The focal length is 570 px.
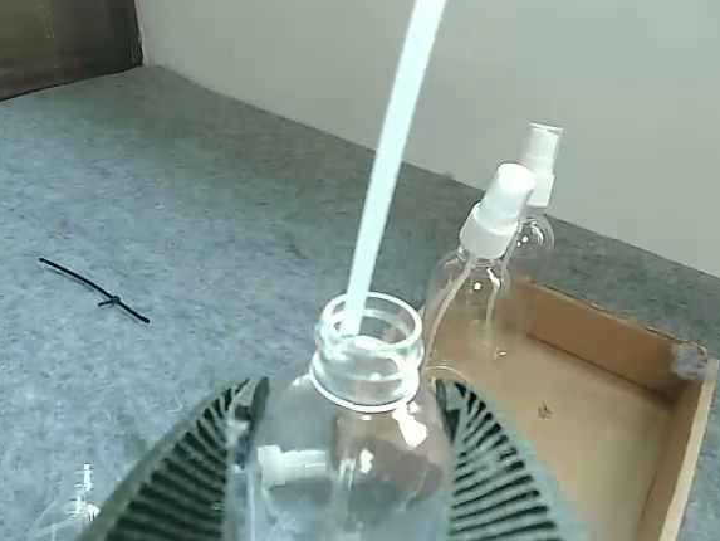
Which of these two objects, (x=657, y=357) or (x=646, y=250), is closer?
(x=657, y=357)

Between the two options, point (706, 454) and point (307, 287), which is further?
point (307, 287)

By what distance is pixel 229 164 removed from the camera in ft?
1.79

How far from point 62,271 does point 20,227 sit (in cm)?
7.4

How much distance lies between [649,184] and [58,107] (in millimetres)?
592

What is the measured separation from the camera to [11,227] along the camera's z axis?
0.44 metres

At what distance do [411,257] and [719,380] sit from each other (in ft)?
0.73

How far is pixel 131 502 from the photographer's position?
0.268ft

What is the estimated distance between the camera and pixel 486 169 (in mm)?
527

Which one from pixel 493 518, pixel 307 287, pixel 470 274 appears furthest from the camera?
pixel 307 287

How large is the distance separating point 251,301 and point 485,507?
0.32m

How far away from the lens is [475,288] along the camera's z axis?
276mm

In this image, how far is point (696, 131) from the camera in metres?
0.41

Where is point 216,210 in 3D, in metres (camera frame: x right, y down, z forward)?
(-0.120, -0.050, 0.478)

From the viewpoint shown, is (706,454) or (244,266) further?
(244,266)

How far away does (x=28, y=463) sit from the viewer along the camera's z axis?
28.1 centimetres

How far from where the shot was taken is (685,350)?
317 mm

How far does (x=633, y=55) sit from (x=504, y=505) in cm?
42.0

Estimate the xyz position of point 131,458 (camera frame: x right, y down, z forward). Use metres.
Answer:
(-0.115, 0.095, 0.287)

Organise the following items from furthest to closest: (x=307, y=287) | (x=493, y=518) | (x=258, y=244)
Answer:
(x=258, y=244) → (x=307, y=287) → (x=493, y=518)

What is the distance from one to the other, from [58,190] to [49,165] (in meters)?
0.05

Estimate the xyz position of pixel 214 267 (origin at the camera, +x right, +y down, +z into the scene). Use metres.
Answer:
(-0.106, -0.002, 0.416)

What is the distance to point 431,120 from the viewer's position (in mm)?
539
